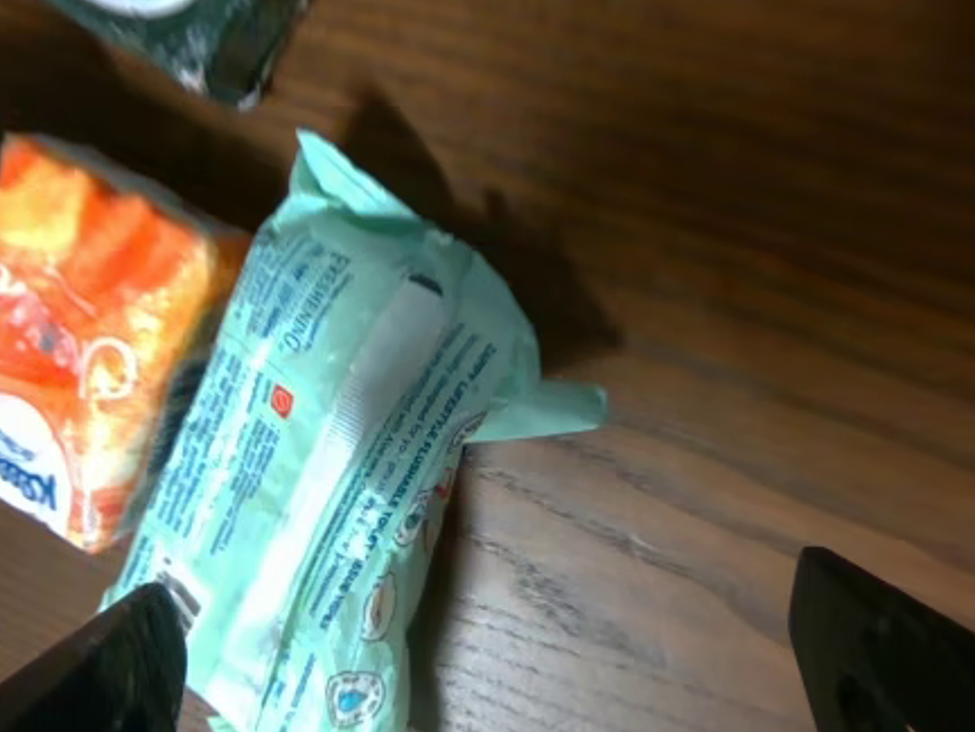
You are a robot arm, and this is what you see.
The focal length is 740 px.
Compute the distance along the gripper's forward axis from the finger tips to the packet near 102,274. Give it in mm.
64 millimeters
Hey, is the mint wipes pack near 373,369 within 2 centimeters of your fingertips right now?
Nope
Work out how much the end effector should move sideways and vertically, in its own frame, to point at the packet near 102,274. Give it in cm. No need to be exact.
Left by 7 centimeters, up by 3 centimeters
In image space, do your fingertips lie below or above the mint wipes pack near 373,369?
Below
